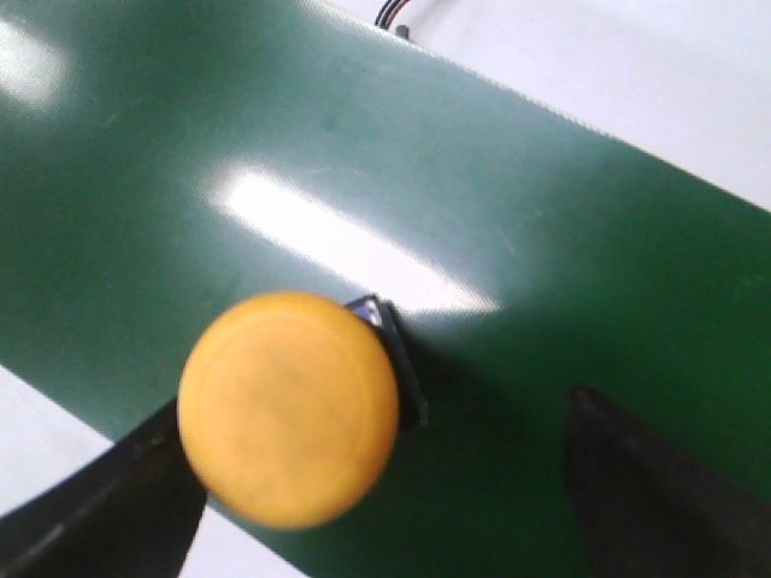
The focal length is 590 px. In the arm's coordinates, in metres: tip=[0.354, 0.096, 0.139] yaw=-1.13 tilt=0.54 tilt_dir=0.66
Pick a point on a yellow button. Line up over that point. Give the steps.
Yellow button: pixel (289, 406)
Where the gripper would land: (396, 437)
Error right in the image ≈ -0.011 m
Error up in the image ≈ 0.007 m
Image right, in the arm's axes = (cos(yaw), sin(yaw)) = (cos(-1.13), sin(-1.13)) = (0.427, -0.904)
Image up, in the arm's axes = (-sin(yaw), cos(yaw)) = (0.904, 0.427)
Move = error right * image right + error up * image up = -0.011 * (0.427, -0.904) + 0.007 * (0.904, 0.427) = (0.002, 0.013) m
Goal = tip + move = (0.354, 0.096) + (0.002, 0.013) = (0.356, 0.109) m
Distance to move = sqrt(0.002^2 + 0.013^2) = 0.013 m
Already lined up (within 0.02 m)? 0.013 < 0.02, so yes
